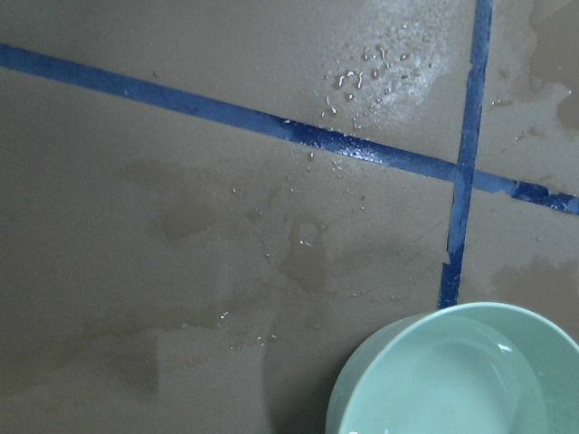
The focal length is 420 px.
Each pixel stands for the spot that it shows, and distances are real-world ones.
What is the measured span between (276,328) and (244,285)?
2.4 cm

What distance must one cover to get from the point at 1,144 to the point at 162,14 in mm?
87

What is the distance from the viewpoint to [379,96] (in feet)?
0.677

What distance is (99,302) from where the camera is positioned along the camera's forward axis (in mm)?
171

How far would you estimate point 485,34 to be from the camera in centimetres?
22.3

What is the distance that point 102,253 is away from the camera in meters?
0.173

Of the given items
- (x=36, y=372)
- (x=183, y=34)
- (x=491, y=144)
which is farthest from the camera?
(x=491, y=144)

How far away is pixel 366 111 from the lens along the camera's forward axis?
204 mm

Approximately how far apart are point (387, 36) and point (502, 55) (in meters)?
0.066

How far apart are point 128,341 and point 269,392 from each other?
63mm

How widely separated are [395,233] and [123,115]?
5.27 inches

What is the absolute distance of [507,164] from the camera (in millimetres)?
218

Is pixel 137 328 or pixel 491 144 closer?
pixel 137 328

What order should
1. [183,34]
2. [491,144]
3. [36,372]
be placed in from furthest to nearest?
[491,144]
[183,34]
[36,372]

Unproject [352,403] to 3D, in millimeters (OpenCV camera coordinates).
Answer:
(22, 64, 146)

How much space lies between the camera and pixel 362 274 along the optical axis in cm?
19.5

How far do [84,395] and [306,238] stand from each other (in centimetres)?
11.1

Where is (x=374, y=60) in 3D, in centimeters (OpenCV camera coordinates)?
(4.2, -7.9, 20.8)

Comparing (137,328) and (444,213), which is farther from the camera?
(444,213)

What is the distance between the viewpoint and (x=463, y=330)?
0.617 ft

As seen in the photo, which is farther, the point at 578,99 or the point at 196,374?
the point at 578,99

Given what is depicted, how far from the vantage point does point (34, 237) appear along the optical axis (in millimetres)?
168

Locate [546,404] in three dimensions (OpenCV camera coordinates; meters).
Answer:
(0.115, 0.083, 0.187)
